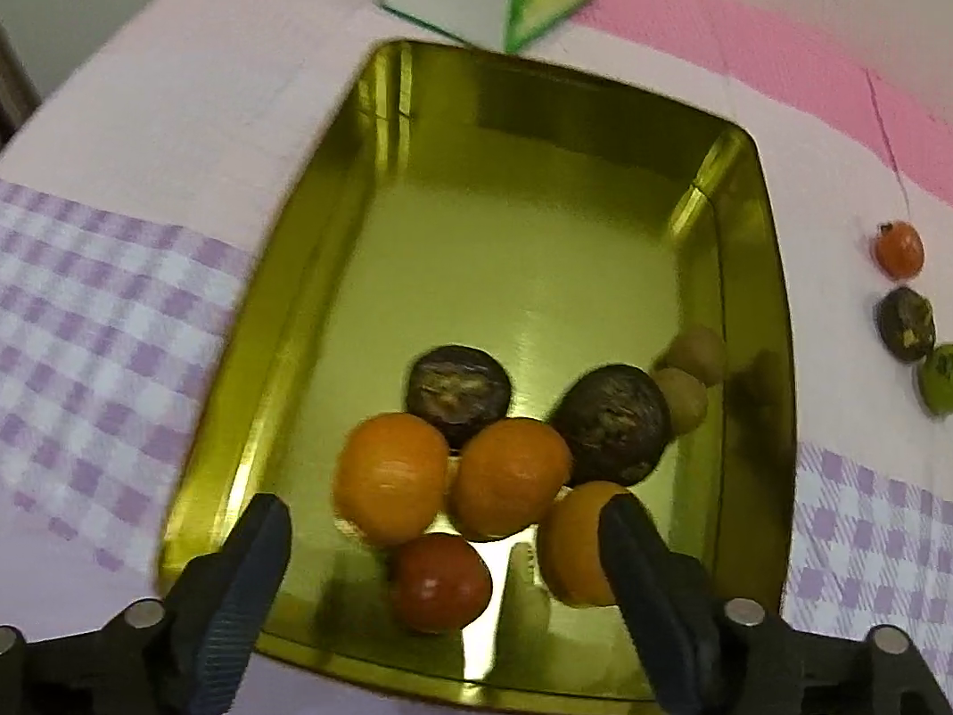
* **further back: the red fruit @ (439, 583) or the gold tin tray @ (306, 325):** gold tin tray
